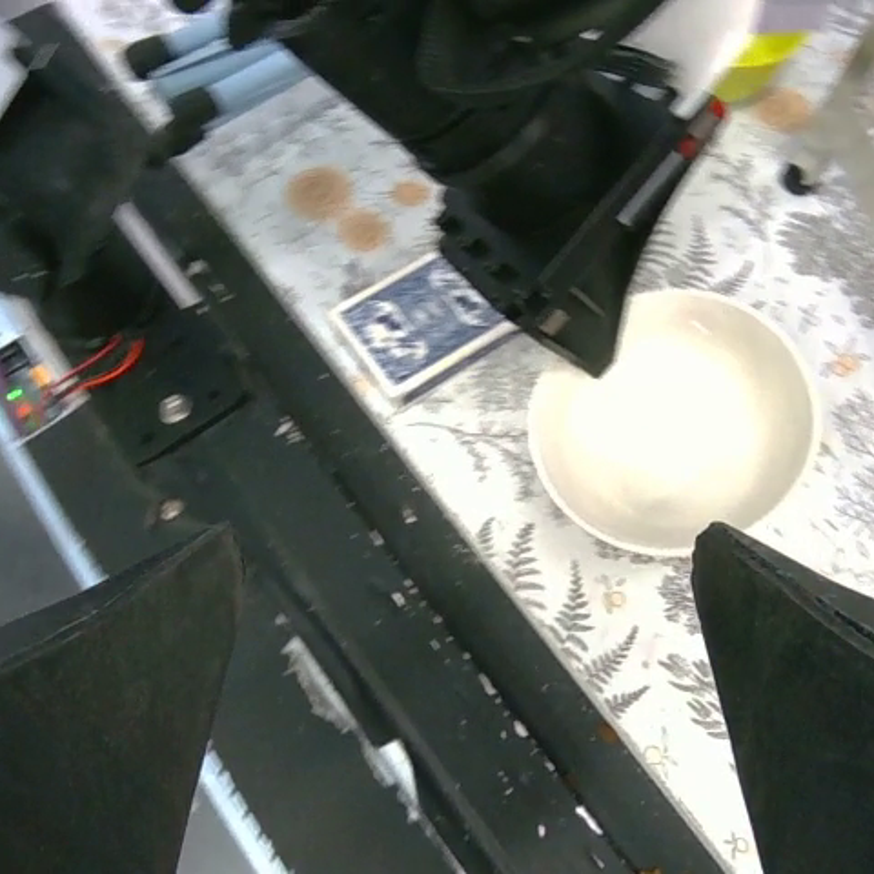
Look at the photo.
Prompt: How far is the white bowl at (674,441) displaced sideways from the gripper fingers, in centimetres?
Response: Right: 9.5 cm

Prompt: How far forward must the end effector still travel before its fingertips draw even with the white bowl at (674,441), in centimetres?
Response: About 15.4 cm

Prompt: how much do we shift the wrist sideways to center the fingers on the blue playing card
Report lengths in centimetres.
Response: Left: 2.8 cm

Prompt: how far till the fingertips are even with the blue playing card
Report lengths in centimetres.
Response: About 24.0 cm

